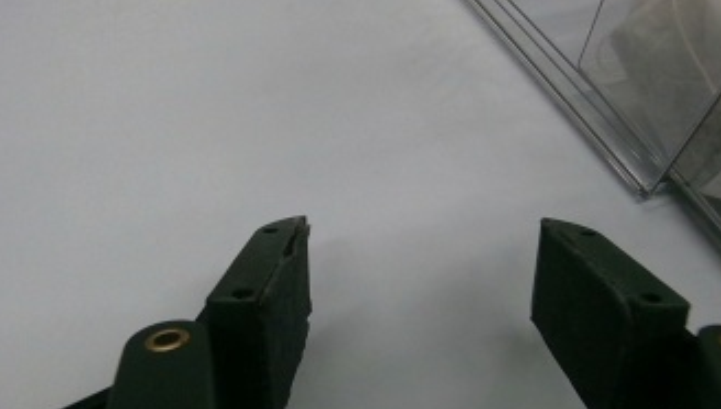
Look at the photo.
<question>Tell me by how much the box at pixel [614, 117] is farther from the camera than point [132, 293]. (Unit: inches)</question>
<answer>About 1 inch.</answer>
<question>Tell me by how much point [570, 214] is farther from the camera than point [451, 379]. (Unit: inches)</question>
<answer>About 1 inch.</answer>
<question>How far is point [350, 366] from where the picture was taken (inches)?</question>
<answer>4 inches from the camera.</answer>
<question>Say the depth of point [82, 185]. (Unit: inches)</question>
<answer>Its depth is about 6 inches.</answer>
